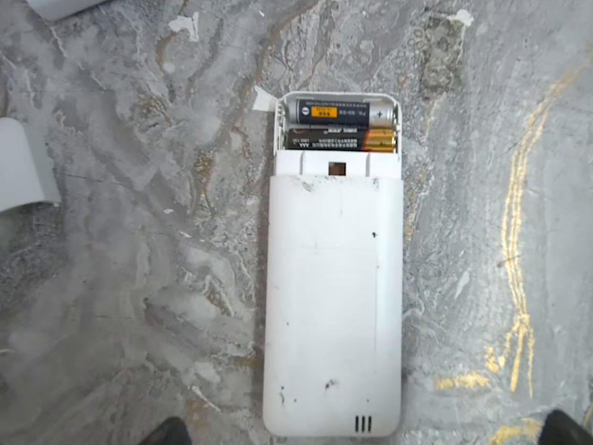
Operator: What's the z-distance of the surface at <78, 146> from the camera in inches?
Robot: 6.9
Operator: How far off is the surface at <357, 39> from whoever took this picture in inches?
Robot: 6.3
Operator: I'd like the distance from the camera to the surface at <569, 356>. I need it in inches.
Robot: 5.4
